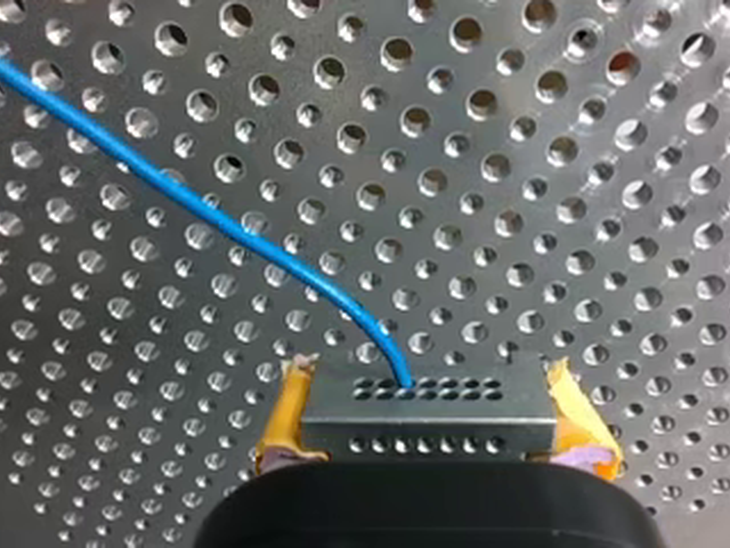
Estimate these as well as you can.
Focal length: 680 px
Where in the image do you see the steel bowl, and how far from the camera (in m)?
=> not in the image
